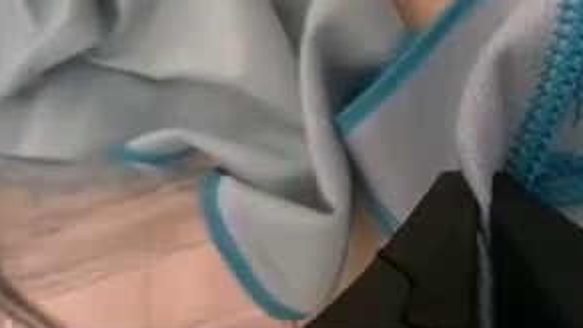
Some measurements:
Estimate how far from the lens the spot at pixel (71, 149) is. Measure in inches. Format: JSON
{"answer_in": 9}
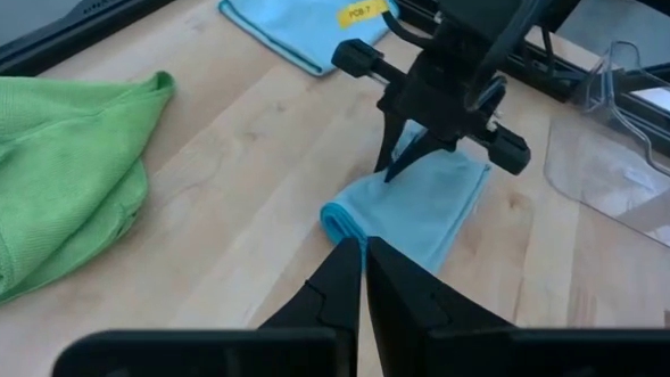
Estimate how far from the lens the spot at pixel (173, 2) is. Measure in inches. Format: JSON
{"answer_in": 18}
